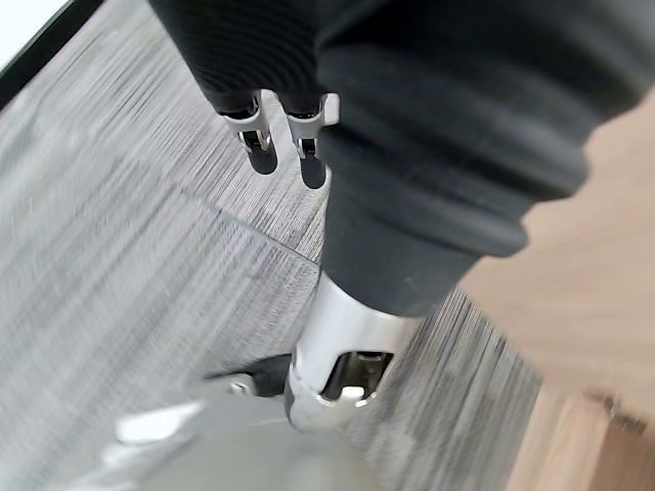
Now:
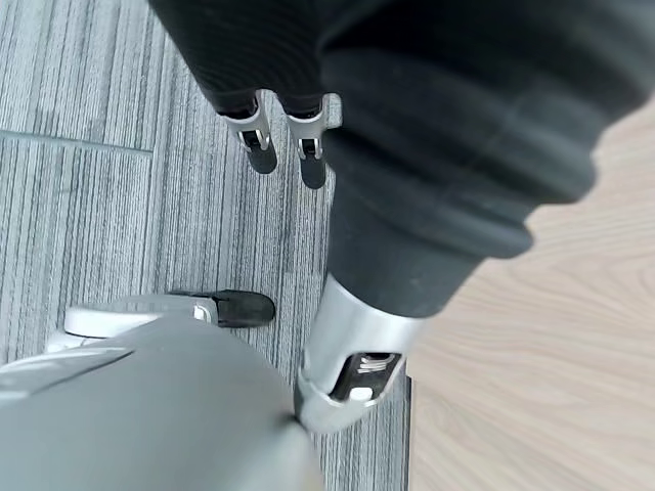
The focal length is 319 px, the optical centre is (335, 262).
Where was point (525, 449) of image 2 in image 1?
out of view
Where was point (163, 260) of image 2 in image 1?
hidden
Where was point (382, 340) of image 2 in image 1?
on the gripper
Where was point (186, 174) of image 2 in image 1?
hidden
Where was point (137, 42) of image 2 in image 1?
hidden
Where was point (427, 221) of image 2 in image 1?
on the gripper
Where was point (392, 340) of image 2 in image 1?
on the gripper
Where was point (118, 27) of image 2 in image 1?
hidden
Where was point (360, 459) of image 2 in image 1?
out of view
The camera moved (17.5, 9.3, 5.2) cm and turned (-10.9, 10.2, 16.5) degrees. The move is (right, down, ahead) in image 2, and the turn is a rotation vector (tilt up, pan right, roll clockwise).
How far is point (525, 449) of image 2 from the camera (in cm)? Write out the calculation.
Match in image 1: out of view, so can't triangulate
Depth by eye: about 40.0 cm
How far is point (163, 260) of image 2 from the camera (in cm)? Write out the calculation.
Match in image 1: hidden, so can't triangulate
Depth by eye: about 54.2 cm
